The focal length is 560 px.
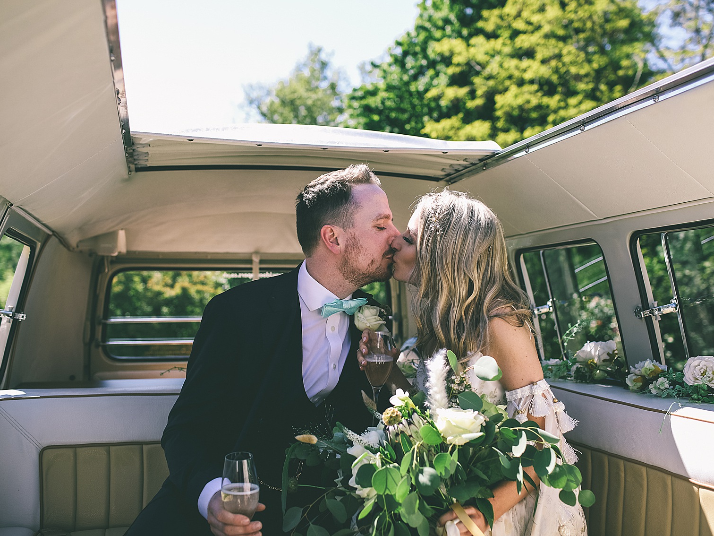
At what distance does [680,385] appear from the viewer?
2.79m

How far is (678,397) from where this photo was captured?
2.68 m

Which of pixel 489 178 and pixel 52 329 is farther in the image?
pixel 52 329

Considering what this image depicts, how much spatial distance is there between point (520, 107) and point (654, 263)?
825cm

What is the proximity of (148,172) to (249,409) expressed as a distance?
5.56 feet

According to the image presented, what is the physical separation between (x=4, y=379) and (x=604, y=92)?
33.8 ft

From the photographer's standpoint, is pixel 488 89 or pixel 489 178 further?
pixel 488 89

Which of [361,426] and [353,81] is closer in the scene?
[361,426]

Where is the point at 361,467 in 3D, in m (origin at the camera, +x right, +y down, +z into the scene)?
(0.01, 0.63, 1.78)

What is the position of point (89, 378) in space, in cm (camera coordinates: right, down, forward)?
(-257, 106, 550)

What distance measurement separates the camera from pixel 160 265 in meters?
5.67

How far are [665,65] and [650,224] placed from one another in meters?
9.26

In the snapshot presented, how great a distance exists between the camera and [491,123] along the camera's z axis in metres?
11.3

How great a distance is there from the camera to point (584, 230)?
3.47m

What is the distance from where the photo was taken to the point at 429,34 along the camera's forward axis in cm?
1267

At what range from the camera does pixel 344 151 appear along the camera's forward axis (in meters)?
2.90

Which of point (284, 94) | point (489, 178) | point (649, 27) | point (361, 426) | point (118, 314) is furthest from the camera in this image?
point (284, 94)

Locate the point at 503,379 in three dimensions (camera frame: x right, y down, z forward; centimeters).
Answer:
(62, 47, 238)

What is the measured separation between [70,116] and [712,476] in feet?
9.16

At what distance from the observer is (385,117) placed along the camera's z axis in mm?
12917

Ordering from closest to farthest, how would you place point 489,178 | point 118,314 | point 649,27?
point 489,178
point 118,314
point 649,27

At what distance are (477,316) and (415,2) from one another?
12.3m

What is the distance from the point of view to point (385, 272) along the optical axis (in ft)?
9.33
